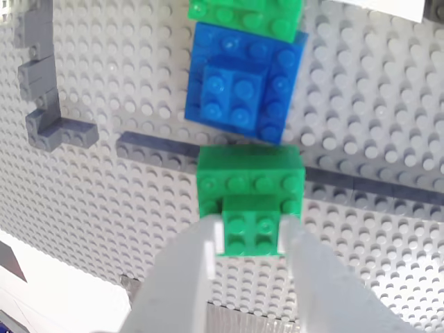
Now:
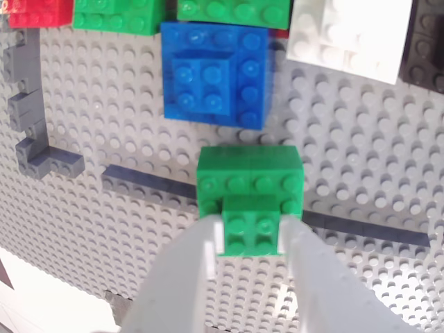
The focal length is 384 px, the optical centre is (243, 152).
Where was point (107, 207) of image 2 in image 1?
[122, 180]
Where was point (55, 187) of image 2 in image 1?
[68, 163]
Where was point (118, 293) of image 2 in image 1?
[135, 277]
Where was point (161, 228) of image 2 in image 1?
[180, 200]
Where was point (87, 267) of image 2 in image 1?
[102, 250]
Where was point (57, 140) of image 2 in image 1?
[69, 110]
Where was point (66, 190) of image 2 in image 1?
[79, 165]
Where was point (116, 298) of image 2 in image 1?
[133, 283]
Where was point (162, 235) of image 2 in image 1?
[181, 208]
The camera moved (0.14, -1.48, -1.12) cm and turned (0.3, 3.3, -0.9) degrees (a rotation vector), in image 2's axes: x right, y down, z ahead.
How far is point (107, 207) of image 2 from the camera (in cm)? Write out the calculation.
In image 1: (122, 180)
Lens distortion: too large to triangulate
Estimated depth ≈ 18.1 cm
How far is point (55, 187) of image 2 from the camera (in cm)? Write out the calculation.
In image 1: (68, 163)
Lens distortion: too large to triangulate
Estimated depth ≈ 18.8 cm
